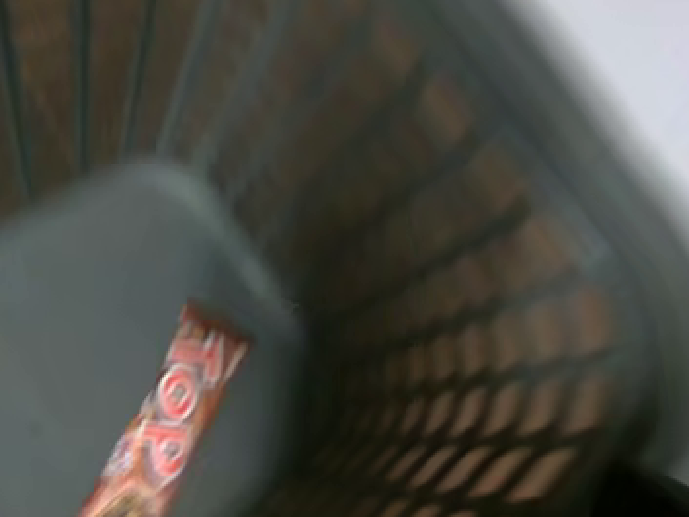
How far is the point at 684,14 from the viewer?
0.456m

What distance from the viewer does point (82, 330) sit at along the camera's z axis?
37.4 centimetres

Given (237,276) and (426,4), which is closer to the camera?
(426,4)

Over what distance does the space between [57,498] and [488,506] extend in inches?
9.53

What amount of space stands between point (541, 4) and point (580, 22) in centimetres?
3.5

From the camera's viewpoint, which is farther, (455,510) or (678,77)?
(678,77)

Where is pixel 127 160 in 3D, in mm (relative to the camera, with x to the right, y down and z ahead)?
(-145, -65, 412)

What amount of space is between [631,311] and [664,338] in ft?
0.051

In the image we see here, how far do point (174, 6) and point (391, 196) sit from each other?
13.9cm

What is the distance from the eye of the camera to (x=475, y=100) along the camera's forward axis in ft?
0.844

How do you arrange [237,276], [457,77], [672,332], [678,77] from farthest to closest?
[678,77]
[237,276]
[457,77]
[672,332]

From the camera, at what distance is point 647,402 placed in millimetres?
231

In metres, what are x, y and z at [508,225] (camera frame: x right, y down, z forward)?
(0.069, -0.014, 0.277)

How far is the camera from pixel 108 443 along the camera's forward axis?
361 mm

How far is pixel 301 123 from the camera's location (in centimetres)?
33.4

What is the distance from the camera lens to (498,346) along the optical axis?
30.6cm

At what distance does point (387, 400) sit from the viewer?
37.8cm

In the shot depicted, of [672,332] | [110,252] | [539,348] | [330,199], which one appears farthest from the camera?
[110,252]

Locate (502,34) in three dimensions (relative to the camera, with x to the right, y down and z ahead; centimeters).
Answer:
(5.8, -8.3, 24.1)

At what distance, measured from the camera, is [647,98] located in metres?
0.503

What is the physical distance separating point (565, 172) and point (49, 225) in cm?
30.2

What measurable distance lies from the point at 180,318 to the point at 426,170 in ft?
0.636
